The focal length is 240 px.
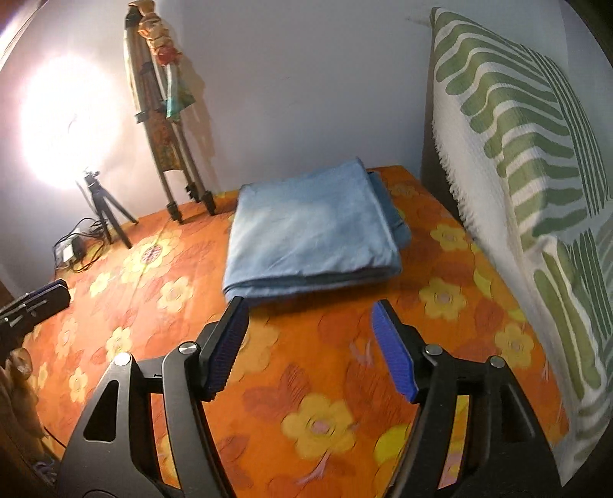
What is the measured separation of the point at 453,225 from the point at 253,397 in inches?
16.10

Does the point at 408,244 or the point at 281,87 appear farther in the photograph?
the point at 281,87

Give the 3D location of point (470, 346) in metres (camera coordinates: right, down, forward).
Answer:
(0.191, 0.120, 0.212)

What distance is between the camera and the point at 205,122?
1.477ft

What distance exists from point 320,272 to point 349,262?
38 millimetres

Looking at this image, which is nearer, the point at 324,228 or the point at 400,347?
the point at 400,347

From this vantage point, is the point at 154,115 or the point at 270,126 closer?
the point at 154,115

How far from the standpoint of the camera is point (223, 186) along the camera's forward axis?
1.834 feet

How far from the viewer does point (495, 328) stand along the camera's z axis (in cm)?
21.3

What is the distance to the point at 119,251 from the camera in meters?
0.438

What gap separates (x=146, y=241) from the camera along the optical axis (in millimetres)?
449

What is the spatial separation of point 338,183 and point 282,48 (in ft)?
1.074

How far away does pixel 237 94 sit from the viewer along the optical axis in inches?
16.72

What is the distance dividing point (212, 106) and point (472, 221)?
0.590 metres

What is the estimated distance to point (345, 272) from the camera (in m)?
0.282

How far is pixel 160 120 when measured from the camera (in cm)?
36.9

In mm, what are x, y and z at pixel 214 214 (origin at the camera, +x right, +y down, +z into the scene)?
(-204, -67, 483)
